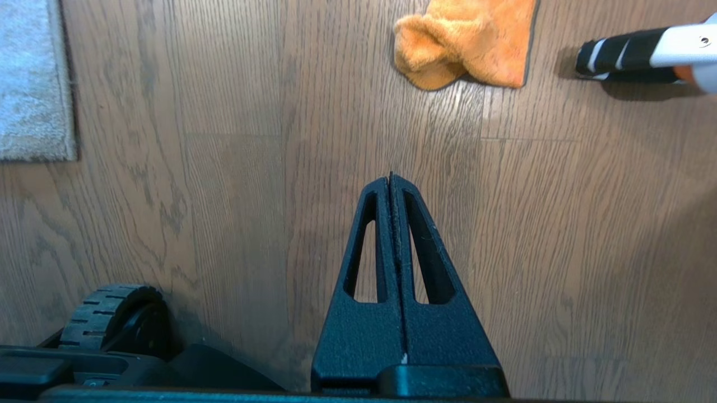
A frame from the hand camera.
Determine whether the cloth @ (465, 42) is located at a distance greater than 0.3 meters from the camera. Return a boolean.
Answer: True
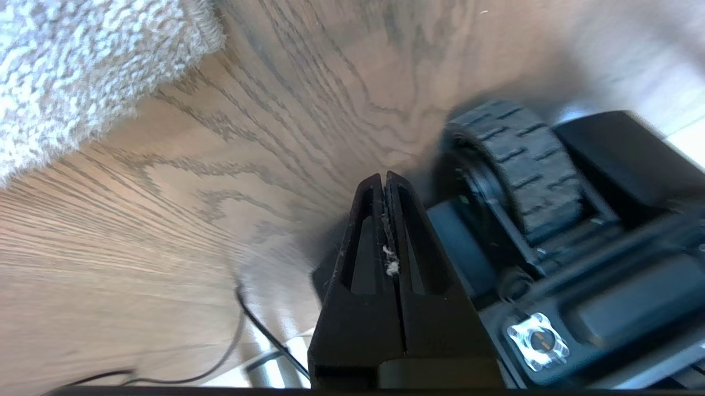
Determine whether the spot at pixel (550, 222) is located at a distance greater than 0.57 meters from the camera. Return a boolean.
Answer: False
